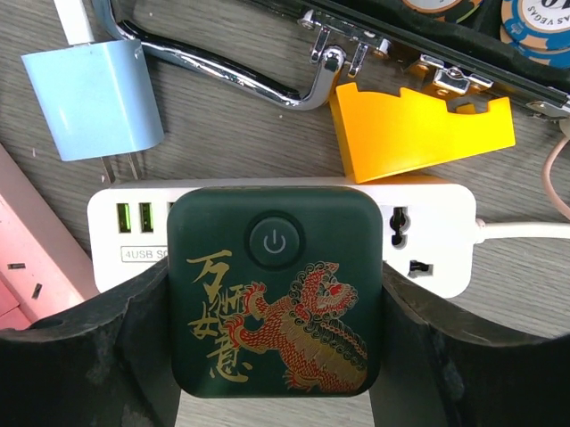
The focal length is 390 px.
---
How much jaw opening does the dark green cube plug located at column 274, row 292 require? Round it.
0.06 m.
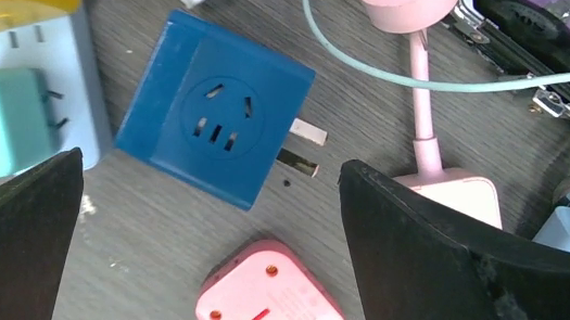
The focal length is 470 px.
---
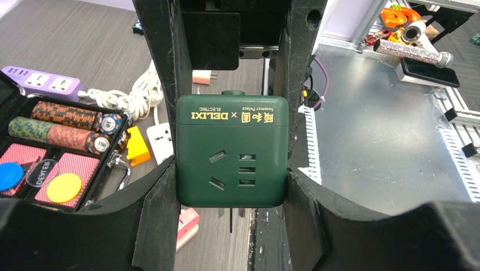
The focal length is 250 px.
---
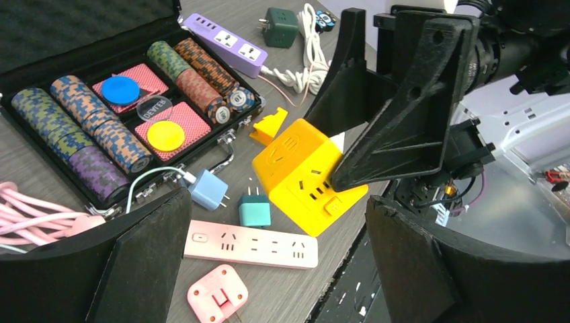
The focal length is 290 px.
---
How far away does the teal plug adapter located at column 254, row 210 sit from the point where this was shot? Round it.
0.41 m.
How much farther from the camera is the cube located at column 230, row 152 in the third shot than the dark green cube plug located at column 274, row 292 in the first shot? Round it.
0.02 m.
